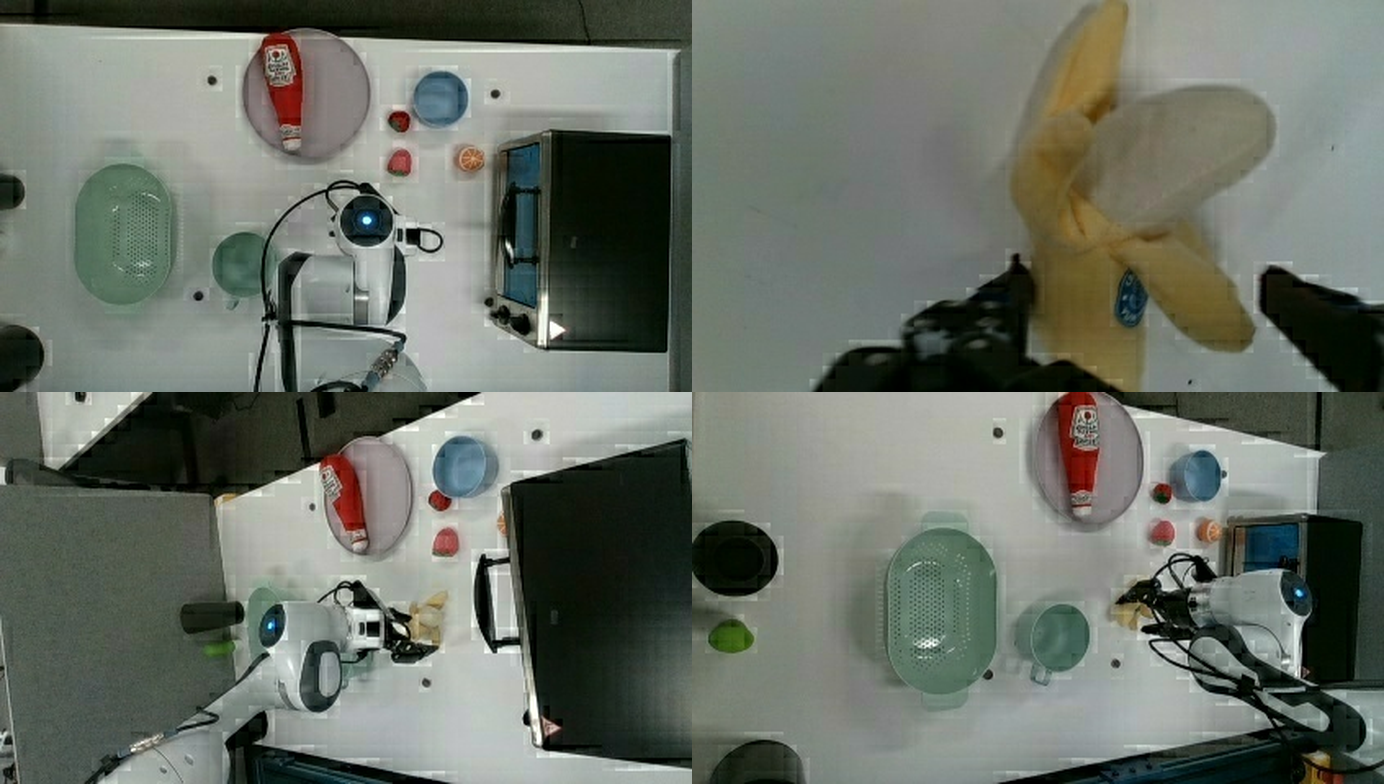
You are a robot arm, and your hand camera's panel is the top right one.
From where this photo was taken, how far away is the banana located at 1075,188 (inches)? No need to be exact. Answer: It's roughly 7in from the lens.
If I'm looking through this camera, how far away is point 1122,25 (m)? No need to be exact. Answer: 0.17m or so.
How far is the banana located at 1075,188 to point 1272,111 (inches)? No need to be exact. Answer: Estimated: 3in.
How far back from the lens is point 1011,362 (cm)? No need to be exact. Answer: That's 10cm.
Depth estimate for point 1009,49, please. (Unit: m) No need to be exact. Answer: I'd say 0.18m.
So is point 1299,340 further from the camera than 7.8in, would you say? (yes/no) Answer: no
